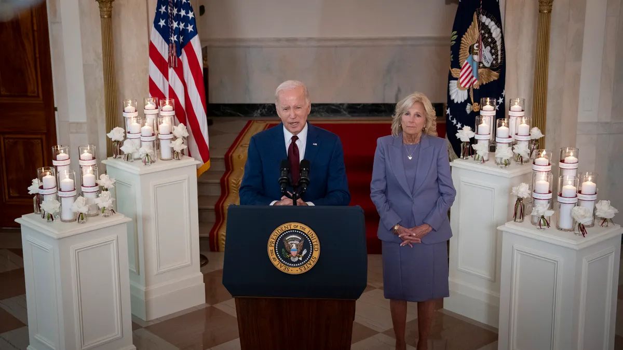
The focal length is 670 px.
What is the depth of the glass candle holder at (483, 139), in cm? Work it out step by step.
Edges: (485, 115), (480, 162)
Actual size ≈ 36.3 cm
Size in the image = √((485 - 480)² + (162 - 115)²) = 47 px
Depth = focal length · actual size / size in the image = 670 · 36.3 / 47 = 517.5 cm
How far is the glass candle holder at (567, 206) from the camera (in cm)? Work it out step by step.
Edges: (567, 175), (567, 231)
Actual size ≈ 34.7 cm
Size in the image = 231 - 175 = 56 px
Depth = focal length · actual size / size in the image = 670 · 34.7 / 56 = 415.2 cm
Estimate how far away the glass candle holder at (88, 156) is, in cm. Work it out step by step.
Edges: (87, 144), (87, 165)
Actual size ≈ 14.8 cm
Size in the image = 165 - 144 = 21 px
Depth = focal length · actual size / size in the image = 670 · 14.8 / 21 = 472.2 cm
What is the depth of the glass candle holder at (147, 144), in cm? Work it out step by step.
Edges: (146, 119), (146, 165)
Actual size ≈ 35.5 cm
Size in the image = 165 - 119 = 46 px
Depth = focal length · actual size / size in the image = 670 · 35.5 / 46 = 517.1 cm
